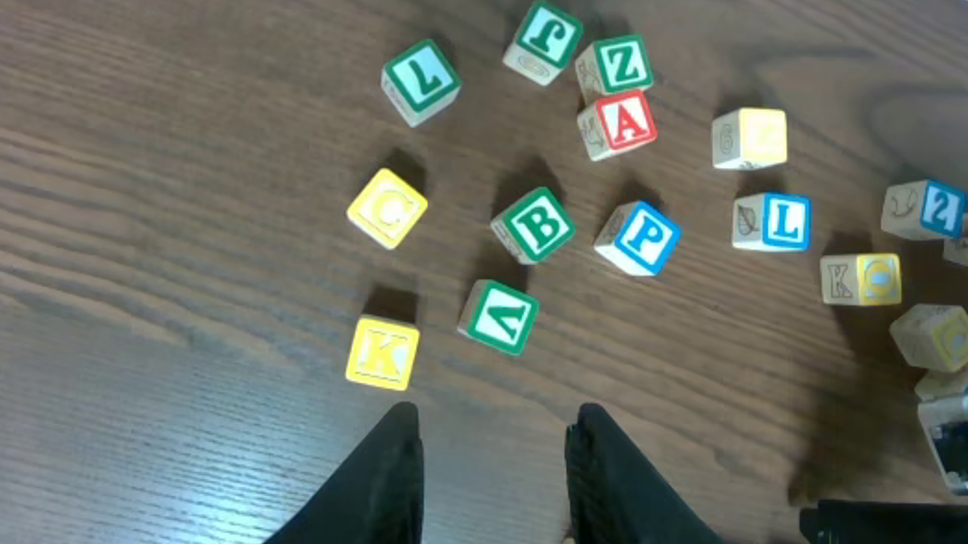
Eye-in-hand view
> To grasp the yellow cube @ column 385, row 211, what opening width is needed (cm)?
3.1 cm
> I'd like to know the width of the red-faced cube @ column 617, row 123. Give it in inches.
1.5 in
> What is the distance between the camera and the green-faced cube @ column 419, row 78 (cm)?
30.4 cm
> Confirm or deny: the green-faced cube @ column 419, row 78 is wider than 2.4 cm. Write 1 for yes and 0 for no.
1
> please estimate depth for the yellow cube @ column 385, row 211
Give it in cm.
29.6 cm
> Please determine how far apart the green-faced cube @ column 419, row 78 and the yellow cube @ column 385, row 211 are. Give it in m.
0.070 m
